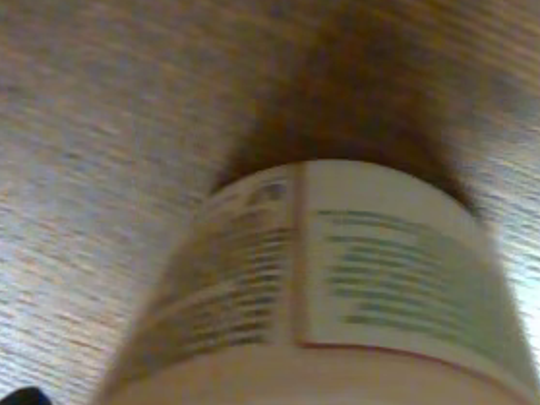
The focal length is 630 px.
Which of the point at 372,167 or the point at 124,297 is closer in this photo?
the point at 372,167

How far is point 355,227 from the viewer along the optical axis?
9.2 cm

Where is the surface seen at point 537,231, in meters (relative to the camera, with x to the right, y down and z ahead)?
(0.050, 0.006, 0.112)

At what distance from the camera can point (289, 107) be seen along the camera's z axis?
108mm

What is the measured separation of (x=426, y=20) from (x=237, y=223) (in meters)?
0.044

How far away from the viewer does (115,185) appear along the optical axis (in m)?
0.120

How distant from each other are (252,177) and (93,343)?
0.054 metres

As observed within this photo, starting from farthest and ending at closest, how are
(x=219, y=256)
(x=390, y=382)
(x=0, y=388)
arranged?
(x=0, y=388) > (x=219, y=256) > (x=390, y=382)

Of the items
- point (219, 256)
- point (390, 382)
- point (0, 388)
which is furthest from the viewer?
point (0, 388)

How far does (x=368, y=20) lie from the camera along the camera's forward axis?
0.324 feet

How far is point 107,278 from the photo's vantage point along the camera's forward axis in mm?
131

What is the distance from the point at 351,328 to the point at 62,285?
7.7 centimetres

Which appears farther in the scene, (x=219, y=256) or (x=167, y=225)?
(x=167, y=225)

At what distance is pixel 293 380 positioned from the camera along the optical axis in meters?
0.067

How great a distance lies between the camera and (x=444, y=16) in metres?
0.096

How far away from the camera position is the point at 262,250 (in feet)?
0.298

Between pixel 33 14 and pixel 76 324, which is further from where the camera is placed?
pixel 76 324

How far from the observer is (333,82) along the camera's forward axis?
4.11 inches

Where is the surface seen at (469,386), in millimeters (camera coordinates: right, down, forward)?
(23, 21, 70)

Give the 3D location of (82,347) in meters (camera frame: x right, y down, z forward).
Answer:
(-0.038, 0.030, 0.140)

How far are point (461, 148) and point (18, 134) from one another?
0.253 ft

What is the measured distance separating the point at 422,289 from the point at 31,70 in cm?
7.4
